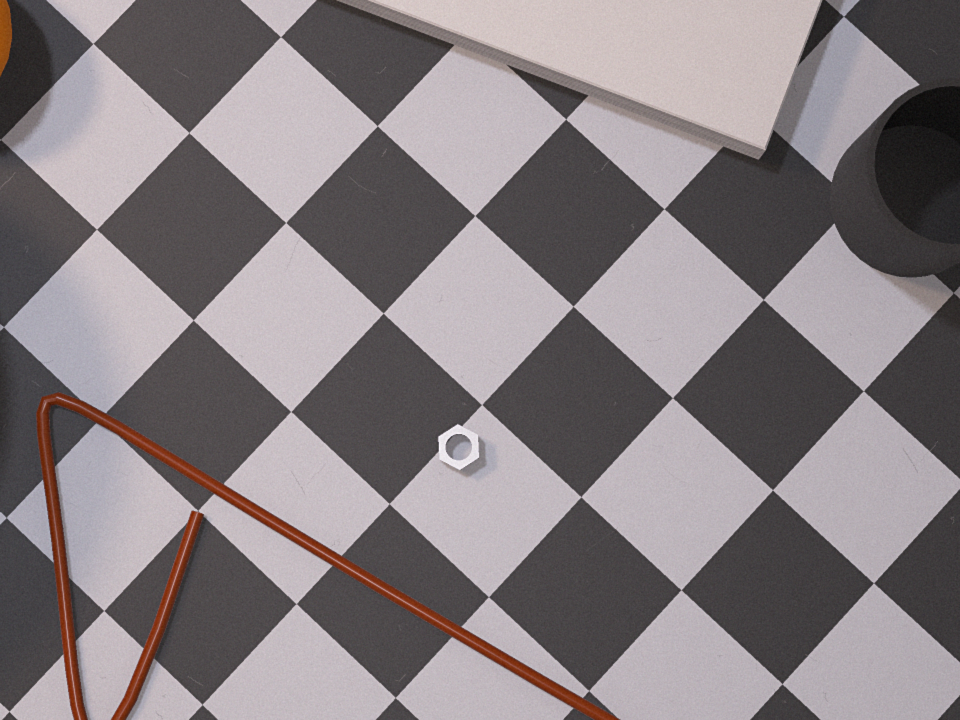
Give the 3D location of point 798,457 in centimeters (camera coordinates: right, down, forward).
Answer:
(13.1, 4.0, 76.6)

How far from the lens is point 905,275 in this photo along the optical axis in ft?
2.515

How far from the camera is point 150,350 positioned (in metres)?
0.771

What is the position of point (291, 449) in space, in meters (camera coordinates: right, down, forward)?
(-0.077, 0.037, 0.767)

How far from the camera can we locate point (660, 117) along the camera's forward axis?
768 mm

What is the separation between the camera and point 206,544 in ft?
2.506

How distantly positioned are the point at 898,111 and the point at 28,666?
413 mm

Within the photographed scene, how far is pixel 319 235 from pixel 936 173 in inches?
10.09

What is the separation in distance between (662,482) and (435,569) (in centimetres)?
9.9

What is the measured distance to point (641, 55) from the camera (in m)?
0.758

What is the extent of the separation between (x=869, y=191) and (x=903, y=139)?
0.081 metres

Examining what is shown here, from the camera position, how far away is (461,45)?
77.6 cm

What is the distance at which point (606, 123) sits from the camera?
778 millimetres

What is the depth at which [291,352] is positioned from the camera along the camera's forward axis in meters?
0.770
